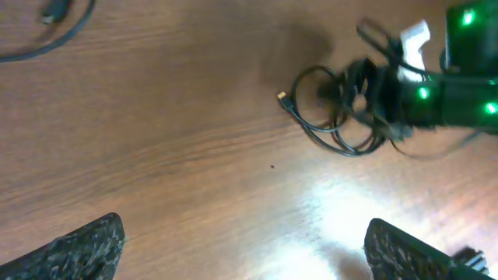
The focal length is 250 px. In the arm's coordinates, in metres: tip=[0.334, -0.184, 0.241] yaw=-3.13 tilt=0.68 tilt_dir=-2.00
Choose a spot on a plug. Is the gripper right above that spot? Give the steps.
Plug: pixel (56, 11)
Going straight down, the gripper lands at: (184, 192)
Error right in the picture ≈ -0.161 m
Error up in the picture ≈ 0.214 m
Picture right, in the arm's axes = (cos(yaw), sin(yaw)) = (cos(-3.13), sin(-3.13)) = (-1.000, -0.012)
Picture up, in the arm's axes = (-sin(yaw), cos(yaw)) = (0.012, -1.000)
Move = error right × picture right + error up × picture up = -0.161 × (-1.000, -0.012) + 0.214 × (0.012, -1.000) = (0.164, -0.212) m
Goal = tip + move = (0.334, -0.184) + (0.164, -0.212) = (0.498, -0.396) m
Distance to move = √(0.164² + (-0.212)²) = 0.268 m
Lined up (within 0.02 m)? 0.268 ≥ 0.02, so no
